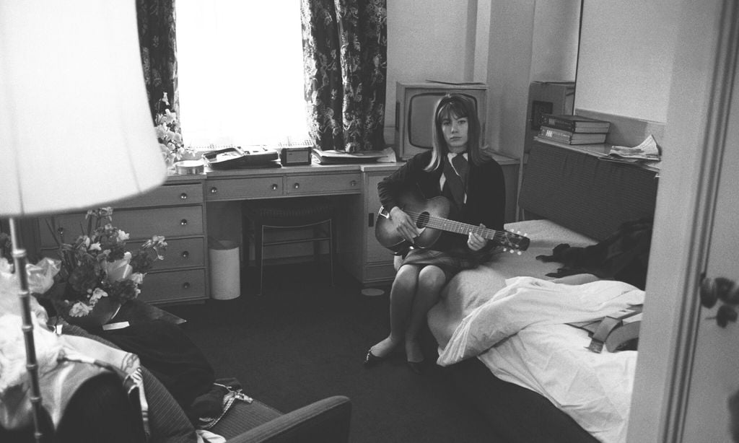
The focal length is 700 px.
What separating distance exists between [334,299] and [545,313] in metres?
1.66

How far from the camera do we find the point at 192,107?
157 inches

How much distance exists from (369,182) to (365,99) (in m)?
0.58

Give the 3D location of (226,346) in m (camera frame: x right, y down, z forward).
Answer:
(-0.66, 0.58, 3.21)

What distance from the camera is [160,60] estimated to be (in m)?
3.71

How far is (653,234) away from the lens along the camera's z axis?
1449 mm

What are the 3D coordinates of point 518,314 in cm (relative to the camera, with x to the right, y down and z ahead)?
(51, 31, 236)

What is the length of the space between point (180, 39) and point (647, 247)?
2.66 metres

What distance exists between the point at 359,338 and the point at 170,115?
1473 mm

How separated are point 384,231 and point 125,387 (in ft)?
6.22

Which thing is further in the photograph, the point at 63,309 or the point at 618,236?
the point at 618,236

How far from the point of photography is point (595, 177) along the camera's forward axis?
3277 millimetres

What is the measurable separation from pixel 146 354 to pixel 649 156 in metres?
2.33

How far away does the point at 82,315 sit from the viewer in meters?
2.32

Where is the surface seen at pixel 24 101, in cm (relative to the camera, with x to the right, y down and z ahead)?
(-45, -16, 91)

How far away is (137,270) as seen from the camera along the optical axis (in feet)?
8.68

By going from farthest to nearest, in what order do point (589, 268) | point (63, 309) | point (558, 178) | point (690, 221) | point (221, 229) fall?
point (221, 229) > point (558, 178) > point (589, 268) > point (63, 309) > point (690, 221)

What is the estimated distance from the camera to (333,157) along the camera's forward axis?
12.7ft

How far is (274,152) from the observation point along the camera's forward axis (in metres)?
3.79

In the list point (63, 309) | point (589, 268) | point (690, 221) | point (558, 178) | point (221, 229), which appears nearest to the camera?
point (690, 221)

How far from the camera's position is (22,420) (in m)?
1.35

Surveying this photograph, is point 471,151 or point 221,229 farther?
point 221,229

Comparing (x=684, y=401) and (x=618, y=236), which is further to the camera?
(x=618, y=236)
